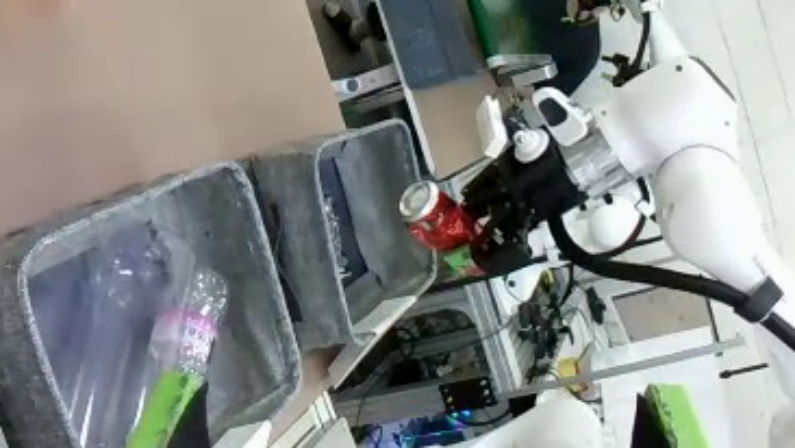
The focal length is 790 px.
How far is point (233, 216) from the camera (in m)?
0.689
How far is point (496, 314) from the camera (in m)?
2.056
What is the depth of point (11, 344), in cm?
43.8
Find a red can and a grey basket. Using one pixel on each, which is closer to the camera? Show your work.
Red can: pixel (428, 212), depth ~ 83.7 cm
Grey basket: pixel (207, 207), depth ~ 69.5 cm
Comparison: 69.5 < 83.7
Closer: grey basket
